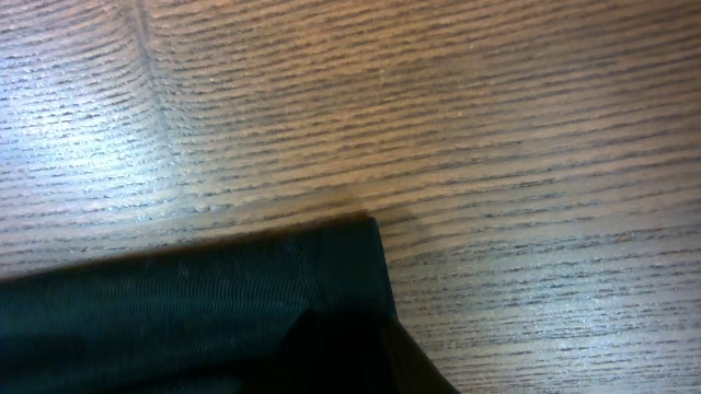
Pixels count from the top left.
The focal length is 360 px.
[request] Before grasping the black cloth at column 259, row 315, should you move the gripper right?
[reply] Nope.
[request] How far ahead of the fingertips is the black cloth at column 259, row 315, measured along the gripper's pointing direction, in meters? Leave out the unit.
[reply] 0.007
